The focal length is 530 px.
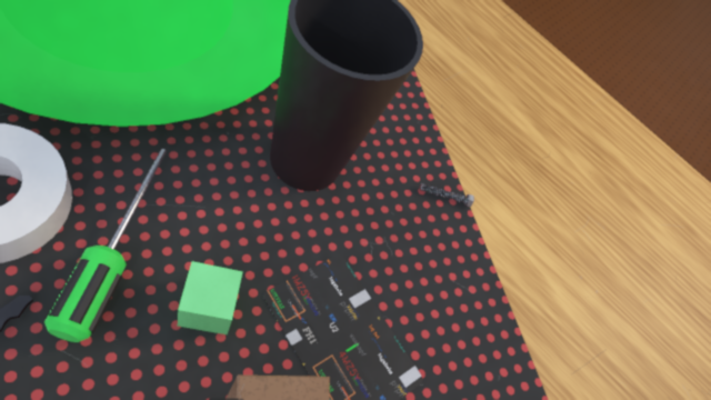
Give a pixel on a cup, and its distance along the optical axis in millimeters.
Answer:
(332, 95), 245 millimeters

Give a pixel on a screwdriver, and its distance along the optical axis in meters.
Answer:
(92, 281), 0.248 meters

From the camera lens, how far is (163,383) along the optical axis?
25.5cm

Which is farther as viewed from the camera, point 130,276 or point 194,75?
point 194,75

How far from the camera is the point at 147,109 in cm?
30.6

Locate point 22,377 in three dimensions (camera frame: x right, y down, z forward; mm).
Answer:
(-149, 80, 239)

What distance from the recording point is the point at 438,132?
39.0 centimetres

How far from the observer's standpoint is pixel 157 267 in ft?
0.92

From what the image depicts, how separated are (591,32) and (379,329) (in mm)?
1743

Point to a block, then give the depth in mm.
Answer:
(209,298), 256 mm

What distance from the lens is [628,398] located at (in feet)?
1.07

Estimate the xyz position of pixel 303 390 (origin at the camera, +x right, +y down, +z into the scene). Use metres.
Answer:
(-0.020, 0.074, 0.207)

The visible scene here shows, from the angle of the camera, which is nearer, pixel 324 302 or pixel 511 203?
pixel 324 302

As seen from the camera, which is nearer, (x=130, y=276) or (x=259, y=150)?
(x=130, y=276)

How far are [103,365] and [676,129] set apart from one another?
1770 mm

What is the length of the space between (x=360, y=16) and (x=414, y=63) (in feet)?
0.17

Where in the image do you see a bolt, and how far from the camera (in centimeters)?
(449, 195), 35.7 centimeters

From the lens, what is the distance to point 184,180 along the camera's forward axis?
311mm

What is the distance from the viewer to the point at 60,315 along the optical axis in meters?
0.24

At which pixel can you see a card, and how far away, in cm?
(342, 333), 29.2 cm

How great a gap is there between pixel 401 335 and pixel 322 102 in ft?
0.46

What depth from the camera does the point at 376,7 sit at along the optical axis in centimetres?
27.2
